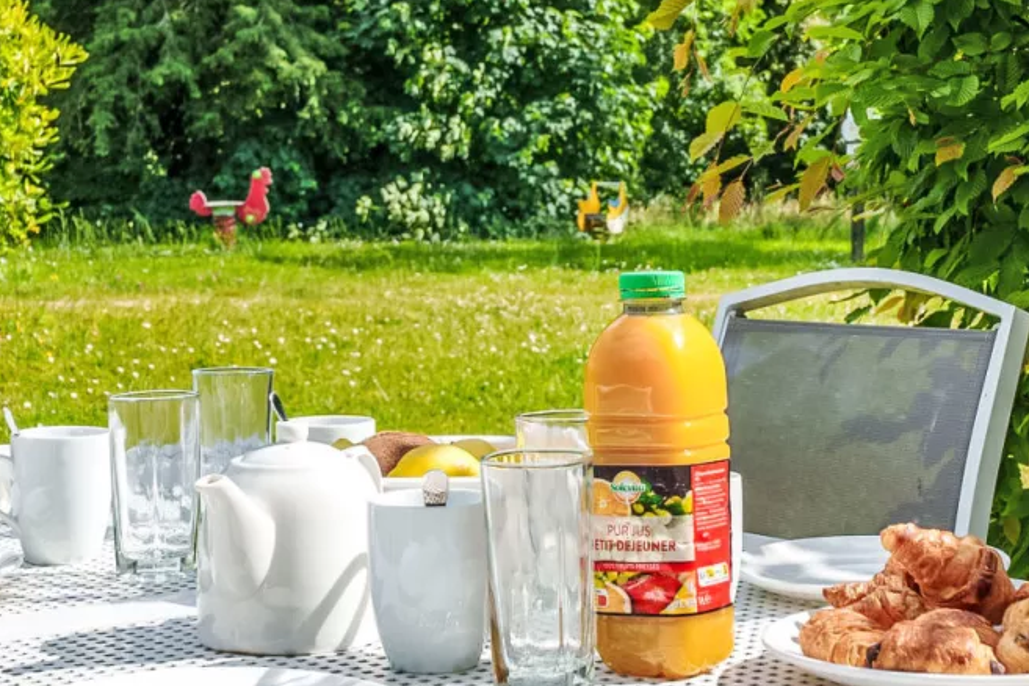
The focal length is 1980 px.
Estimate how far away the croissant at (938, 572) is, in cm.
164.3
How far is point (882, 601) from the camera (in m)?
1.623
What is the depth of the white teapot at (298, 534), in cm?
162.6
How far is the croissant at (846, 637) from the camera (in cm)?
154.2
